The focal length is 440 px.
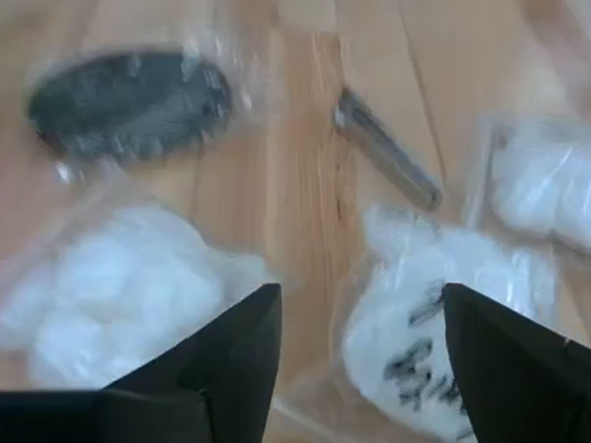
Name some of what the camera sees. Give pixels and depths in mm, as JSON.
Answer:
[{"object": "lettered packet", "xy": [422, 335], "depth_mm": 136}]

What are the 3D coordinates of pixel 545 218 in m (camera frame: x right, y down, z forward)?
(0.111, -0.001, 0.184)

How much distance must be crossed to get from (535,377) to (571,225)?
14.2 centimetres

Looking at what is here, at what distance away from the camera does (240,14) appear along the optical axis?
11.51 inches

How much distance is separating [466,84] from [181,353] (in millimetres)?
247

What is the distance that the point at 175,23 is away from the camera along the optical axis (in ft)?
0.931

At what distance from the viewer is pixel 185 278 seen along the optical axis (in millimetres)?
156

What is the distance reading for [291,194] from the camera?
0.681ft

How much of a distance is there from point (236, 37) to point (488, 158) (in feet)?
0.558

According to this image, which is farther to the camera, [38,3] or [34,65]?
[38,3]

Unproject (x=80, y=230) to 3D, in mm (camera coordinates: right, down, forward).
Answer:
(-92, 4, 195)

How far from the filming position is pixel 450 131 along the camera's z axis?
0.766ft

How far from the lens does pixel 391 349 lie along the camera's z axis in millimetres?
137

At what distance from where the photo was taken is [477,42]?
0.282 meters

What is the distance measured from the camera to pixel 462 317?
3.59 inches

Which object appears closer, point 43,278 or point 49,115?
point 43,278

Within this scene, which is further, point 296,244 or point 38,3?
point 38,3

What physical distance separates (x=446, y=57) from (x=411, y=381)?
0.216 m
